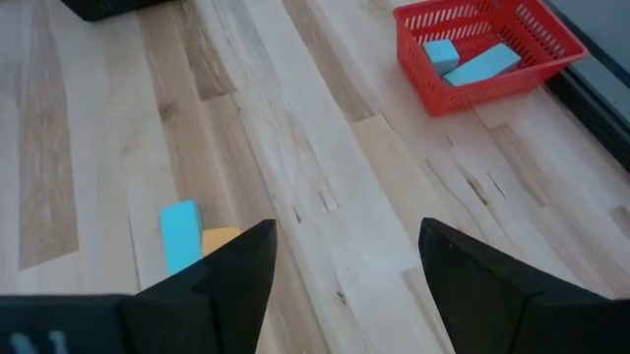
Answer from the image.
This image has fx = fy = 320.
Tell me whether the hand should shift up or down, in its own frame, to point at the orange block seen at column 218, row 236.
down
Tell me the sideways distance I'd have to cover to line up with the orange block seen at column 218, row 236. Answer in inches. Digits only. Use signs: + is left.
3.5
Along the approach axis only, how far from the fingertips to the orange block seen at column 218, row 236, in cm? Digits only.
11.3
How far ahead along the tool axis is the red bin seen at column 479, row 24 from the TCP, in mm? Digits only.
299
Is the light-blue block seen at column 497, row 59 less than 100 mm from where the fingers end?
No
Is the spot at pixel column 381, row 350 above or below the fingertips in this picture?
Below
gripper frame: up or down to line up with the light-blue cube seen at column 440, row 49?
up
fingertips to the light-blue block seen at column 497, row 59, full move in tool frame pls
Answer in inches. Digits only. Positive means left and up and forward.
(-7.0, 2.3, 10.4)
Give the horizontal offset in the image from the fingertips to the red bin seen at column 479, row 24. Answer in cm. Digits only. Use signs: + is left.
-16.9
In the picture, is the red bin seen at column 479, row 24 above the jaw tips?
Yes
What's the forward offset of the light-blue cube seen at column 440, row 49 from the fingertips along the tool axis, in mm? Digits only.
250
